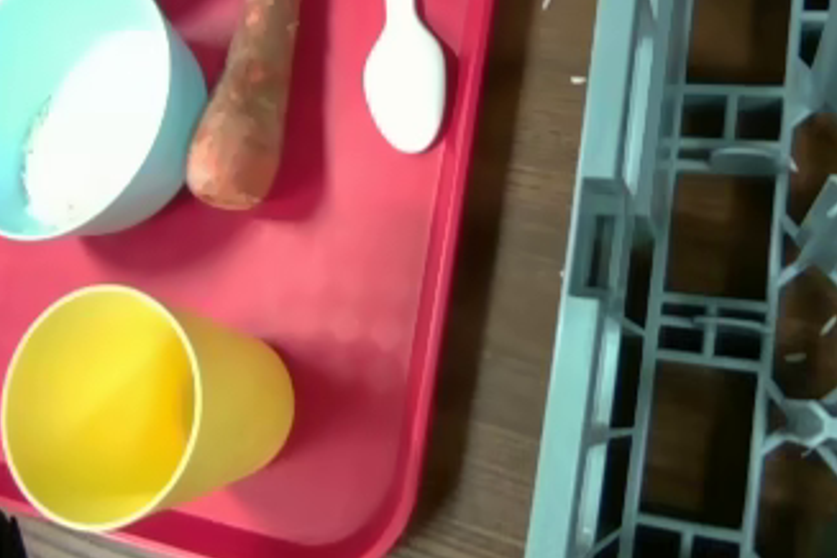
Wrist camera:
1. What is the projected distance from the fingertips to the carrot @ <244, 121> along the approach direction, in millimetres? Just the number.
235
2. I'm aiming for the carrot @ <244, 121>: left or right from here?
left
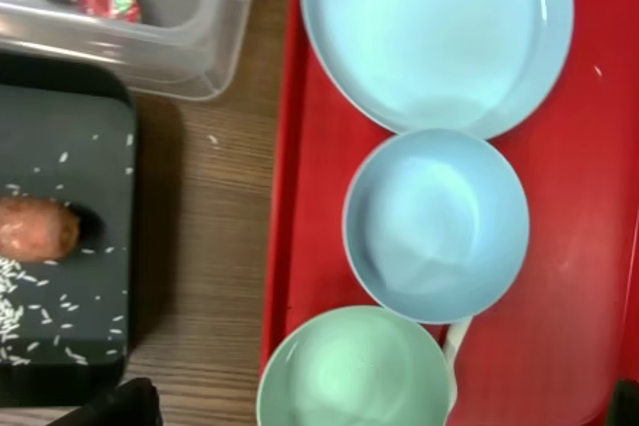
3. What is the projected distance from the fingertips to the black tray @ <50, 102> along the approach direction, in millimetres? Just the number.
203
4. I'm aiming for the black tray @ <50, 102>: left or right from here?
left
